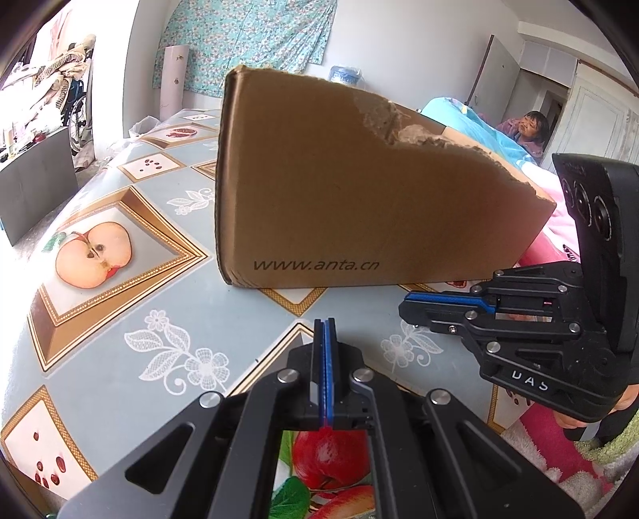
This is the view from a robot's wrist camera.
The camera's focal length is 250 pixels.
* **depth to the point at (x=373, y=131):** 3.2 inches
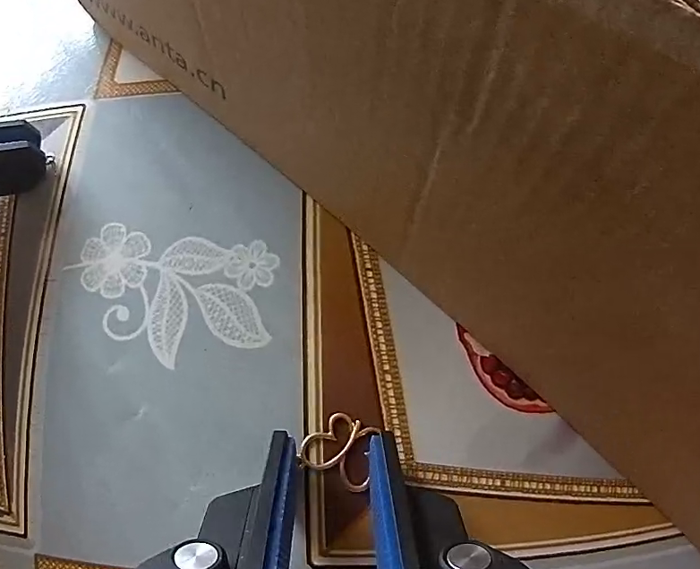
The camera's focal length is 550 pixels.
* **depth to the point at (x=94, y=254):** 6.6 inches
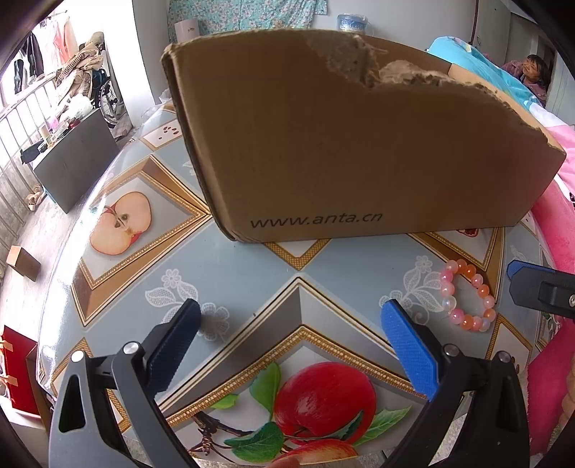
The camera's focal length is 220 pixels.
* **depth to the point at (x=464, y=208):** 4.5 inches
